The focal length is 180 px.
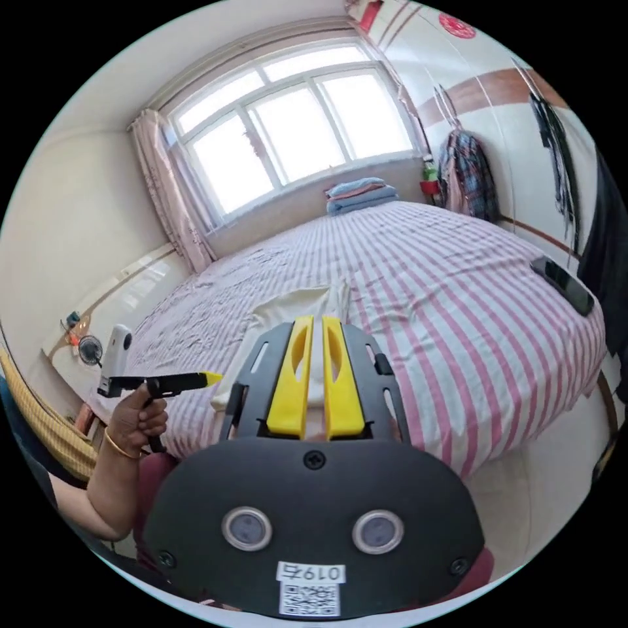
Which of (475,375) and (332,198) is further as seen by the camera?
(332,198)

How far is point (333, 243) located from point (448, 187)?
4.599 feet

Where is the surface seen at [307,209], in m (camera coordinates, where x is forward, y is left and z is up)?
(2.218, 0.120, 1.454)

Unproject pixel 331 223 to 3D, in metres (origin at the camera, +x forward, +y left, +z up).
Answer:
(1.506, -0.136, 0.841)

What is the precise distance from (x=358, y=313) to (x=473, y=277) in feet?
1.086

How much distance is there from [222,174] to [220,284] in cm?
227.6

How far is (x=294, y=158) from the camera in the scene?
2.077 m

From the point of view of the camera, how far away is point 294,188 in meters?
2.072

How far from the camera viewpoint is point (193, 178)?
1942 mm

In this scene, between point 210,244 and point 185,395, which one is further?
point 210,244

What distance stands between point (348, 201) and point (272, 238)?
1.000 m

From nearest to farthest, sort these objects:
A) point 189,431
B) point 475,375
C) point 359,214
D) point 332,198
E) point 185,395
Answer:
point 475,375 → point 189,431 → point 185,395 → point 359,214 → point 332,198

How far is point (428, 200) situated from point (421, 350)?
2693 mm

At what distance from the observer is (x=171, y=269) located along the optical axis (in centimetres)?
214.8

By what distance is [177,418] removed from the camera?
377mm

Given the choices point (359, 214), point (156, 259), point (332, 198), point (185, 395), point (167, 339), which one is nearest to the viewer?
point (185, 395)

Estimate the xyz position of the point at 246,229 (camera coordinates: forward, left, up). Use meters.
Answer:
(2.355, 1.006, 1.277)

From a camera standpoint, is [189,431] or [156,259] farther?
[156,259]

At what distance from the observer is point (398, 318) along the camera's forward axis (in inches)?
15.78

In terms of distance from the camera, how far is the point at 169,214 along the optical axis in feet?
6.214

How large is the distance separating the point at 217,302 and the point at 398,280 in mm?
1017

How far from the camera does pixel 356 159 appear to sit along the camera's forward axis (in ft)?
6.362

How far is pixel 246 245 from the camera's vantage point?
2.497 m
